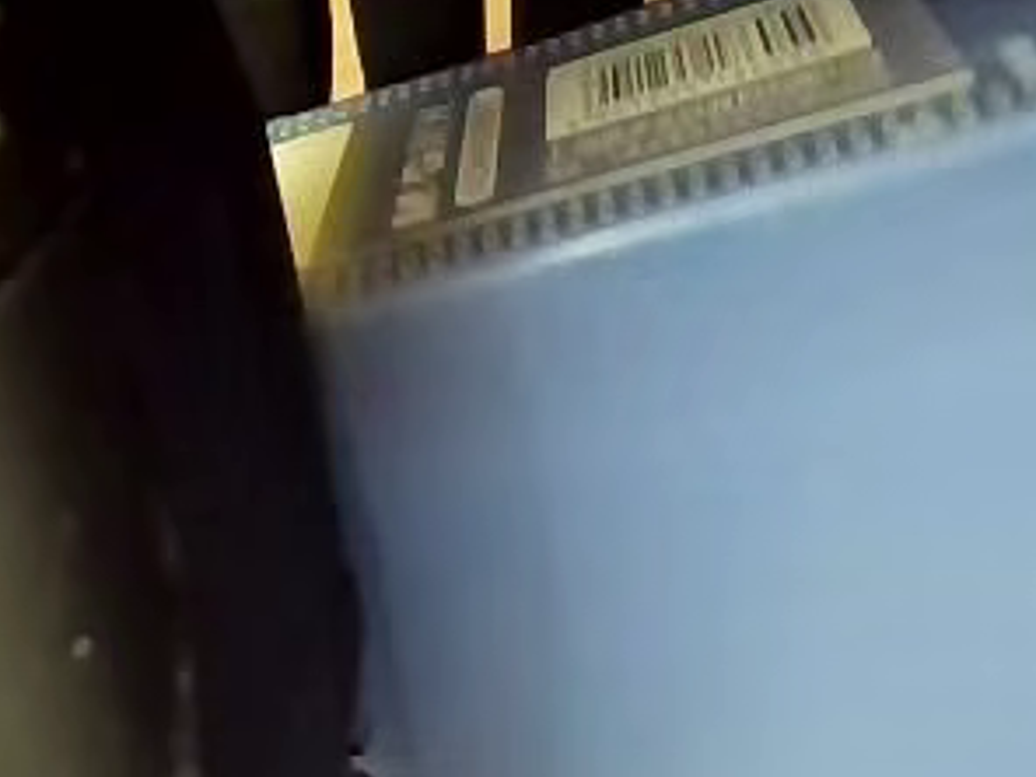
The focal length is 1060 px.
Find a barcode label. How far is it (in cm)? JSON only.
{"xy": [785, 33], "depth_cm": 7.7}
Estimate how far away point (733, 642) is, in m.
0.082
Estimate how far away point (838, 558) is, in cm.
7.7
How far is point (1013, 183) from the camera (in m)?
0.064
